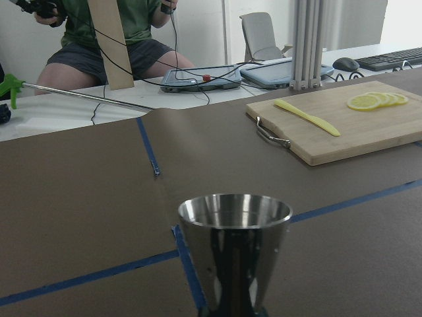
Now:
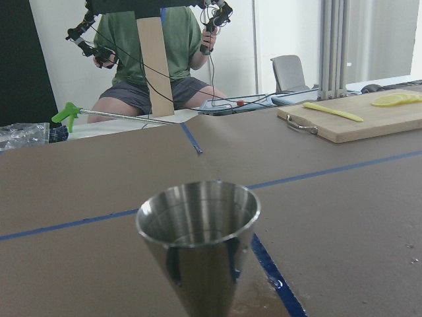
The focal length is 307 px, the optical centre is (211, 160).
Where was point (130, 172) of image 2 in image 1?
[72, 206]
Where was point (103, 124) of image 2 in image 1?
[51, 98]
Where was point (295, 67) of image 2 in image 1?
[265, 26]
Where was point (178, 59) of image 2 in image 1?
[136, 17]
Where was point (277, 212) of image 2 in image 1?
hidden
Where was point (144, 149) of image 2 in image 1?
[91, 163]
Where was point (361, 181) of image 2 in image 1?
[338, 236]
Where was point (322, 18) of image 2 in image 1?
out of view
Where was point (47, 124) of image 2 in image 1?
out of view
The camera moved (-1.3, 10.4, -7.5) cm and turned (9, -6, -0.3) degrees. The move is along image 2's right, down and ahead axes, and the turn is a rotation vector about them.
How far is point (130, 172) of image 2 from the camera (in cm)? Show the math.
Same point in image 1: (72, 206)
Lens distortion: small
Without the rotation = (72, 206) rotated by (-9, 6, 0.3) degrees = (105, 253)
Disparity in y = 253 - 172 = 81 px
Pixels from centre = 253 - 160 = 93 px
Depth = (focal length * move down - pixels from centre * move ahead) / disparity = (307 * 10.4 - 93 * (-7.5)) / 81 = (3192.8 - (-697.5)) / 81 = 3890.3 / 81 = 48.0 cm
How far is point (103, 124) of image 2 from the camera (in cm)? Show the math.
Same point in image 1: (51, 98)
Lens distortion: small
Without the rotation = (51, 98) rotated by (-9, 6, 0.3) degrees = (93, 148)
Disparity in y = 148 - 124 = 24 px
Pixels from centre = 148 - 160 = -12 px
Depth = (focal length * move down - pixels from centre * move ahead) / disparity = (307 * 10.4 - (-12) * (-7.5)) / 24 = (3192.8 - 90) / 24 = 3102.8 / 24 = 129.3 cm
